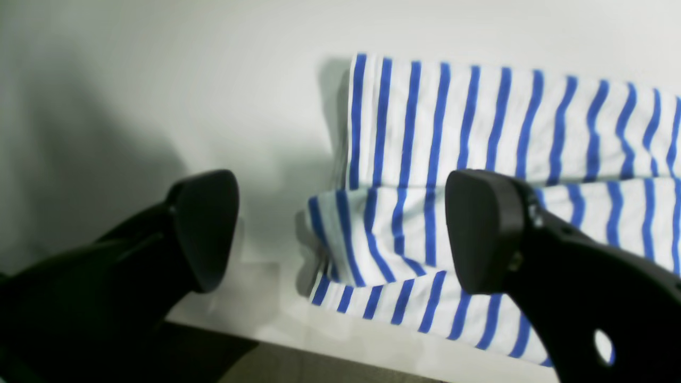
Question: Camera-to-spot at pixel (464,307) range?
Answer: approximately 17.5 cm

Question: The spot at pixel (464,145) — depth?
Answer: approximately 17.9 cm

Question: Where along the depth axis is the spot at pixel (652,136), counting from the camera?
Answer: approximately 16.8 cm

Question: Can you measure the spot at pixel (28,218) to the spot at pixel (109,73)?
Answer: approximately 13.4 cm

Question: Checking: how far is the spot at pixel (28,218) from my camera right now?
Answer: approximately 22.7 cm

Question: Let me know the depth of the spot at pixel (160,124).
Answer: approximately 21.8 cm

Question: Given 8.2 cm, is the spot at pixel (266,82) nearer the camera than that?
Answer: no

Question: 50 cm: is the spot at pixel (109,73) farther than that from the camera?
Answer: no

